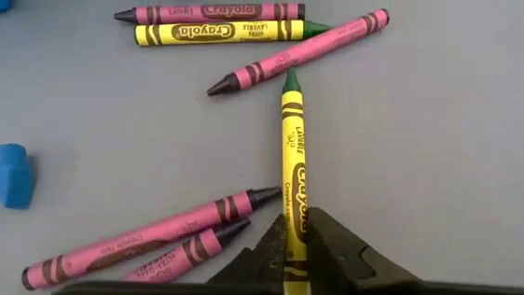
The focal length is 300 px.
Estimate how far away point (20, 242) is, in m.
0.107
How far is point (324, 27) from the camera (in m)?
0.135
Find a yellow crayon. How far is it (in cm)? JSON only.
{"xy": [296, 289], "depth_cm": 9.2}
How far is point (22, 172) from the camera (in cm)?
11.1
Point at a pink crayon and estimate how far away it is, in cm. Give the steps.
Location: (62, 267)
Endpoints: (22, 282), (280, 192)
Size in the image = √((280 - 22)² + (282 - 192)²) = 273 px
True size ≈ 9.0 cm
Depth = focal length × true size / size in the image = 300 × 9.0 / 273 = 9.9 cm
